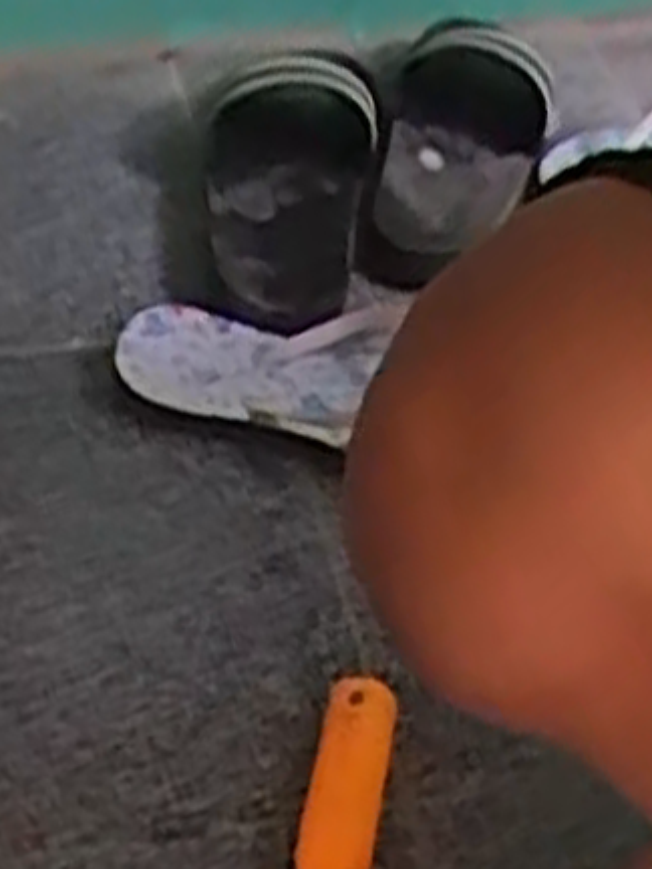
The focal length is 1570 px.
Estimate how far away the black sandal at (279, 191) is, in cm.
92.1
